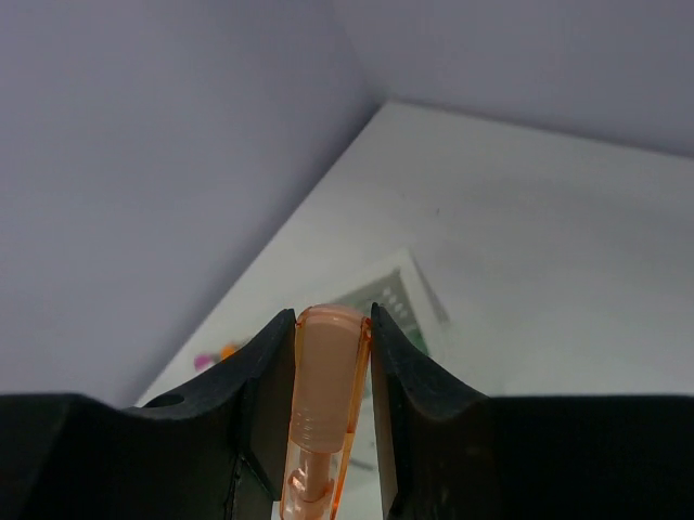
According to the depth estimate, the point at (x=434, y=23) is 44.9 centimeters from the camera.
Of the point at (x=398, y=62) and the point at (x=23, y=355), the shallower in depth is the point at (x=23, y=355).
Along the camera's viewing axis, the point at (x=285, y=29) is 47.2 centimeters out.
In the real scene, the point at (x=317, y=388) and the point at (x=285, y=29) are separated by 44.8 centimeters, point to point.
